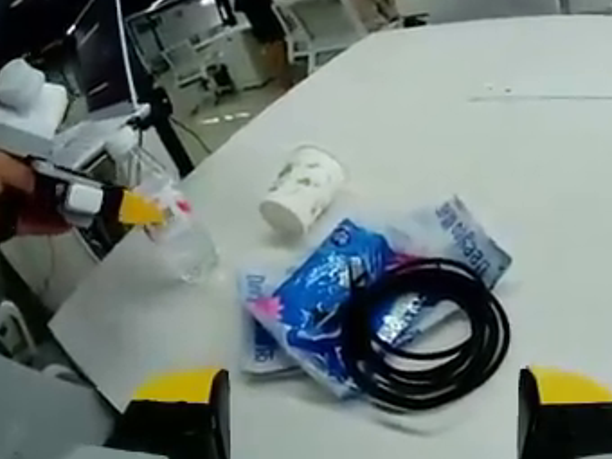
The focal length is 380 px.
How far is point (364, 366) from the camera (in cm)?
23.2
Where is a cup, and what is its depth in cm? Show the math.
Location: (312, 177)
Edge pixels: (276, 229), (327, 153)
Span in the image = √((327 − 276)² + (229 − 153)²) = 92 px
Real span ≈ 9.6 cm
Depth = focal length × real span ÷ span in the image = 380 × 9.6 ÷ 92 = 39.7 cm
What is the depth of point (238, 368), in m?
0.273
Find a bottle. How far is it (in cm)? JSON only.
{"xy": [188, 251], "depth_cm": 34.5}
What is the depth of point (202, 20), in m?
4.555
